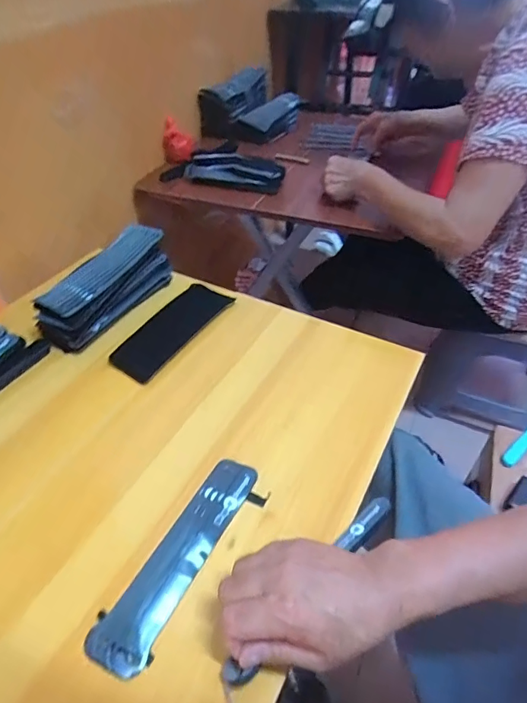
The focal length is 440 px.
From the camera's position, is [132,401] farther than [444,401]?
No

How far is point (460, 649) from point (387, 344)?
0.344 m

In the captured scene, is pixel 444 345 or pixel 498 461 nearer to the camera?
pixel 498 461

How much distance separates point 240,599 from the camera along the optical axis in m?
0.320

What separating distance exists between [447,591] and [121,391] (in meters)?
0.407

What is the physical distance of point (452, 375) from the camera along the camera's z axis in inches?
39.61

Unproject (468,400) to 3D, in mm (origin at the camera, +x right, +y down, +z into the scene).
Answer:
(484, 116, 1038)

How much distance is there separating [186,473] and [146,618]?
5.65 inches

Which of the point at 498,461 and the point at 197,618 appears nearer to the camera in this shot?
the point at 197,618

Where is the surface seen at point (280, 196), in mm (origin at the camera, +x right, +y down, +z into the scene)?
(33, -305, 862)

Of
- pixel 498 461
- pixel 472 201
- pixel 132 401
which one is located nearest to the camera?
pixel 132 401

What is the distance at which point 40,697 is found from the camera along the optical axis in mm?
349

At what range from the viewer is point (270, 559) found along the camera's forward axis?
1.123 ft

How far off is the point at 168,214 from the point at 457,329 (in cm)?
110.7

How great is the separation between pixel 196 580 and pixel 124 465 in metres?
0.163

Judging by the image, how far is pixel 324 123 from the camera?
1.135 meters

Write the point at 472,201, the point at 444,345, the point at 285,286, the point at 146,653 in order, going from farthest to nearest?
the point at 285,286
the point at 444,345
the point at 472,201
the point at 146,653

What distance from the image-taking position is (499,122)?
23.46 inches

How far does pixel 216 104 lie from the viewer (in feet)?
3.473

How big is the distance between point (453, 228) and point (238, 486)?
1.858ft

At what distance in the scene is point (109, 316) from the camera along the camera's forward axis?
619 millimetres

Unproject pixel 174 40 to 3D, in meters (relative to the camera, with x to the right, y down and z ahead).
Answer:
(-0.302, -1.051, 1.483)

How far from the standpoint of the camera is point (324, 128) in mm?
1108
